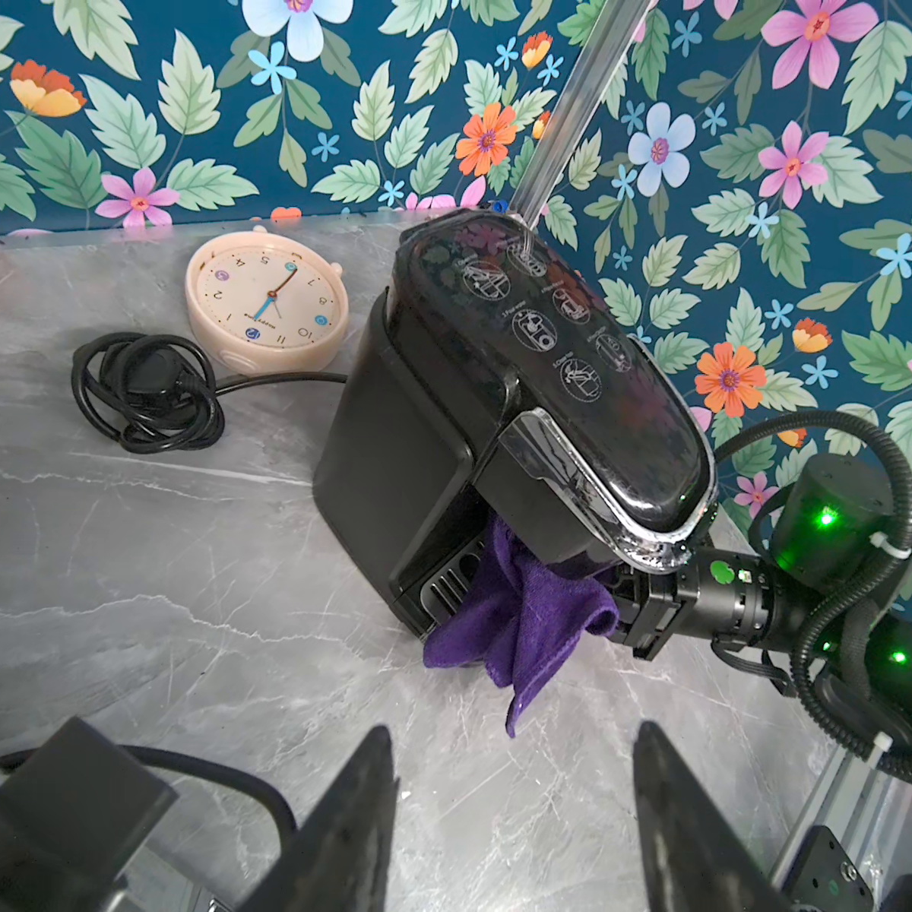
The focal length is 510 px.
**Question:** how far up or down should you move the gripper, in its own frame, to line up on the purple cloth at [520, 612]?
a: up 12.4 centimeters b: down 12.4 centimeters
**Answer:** b: down 12.4 centimeters

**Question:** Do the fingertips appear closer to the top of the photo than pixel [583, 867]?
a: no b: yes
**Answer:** b: yes

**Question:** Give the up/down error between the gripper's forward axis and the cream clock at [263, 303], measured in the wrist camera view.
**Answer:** up 0.3 centimeters

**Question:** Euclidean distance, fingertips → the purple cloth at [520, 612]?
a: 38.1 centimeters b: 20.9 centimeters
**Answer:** b: 20.9 centimeters

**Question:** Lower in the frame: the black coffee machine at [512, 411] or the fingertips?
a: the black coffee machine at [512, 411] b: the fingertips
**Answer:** b: the fingertips

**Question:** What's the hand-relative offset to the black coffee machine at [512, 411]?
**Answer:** left 0.5 centimeters, then up 0.2 centimeters, then forward 15.3 centimeters

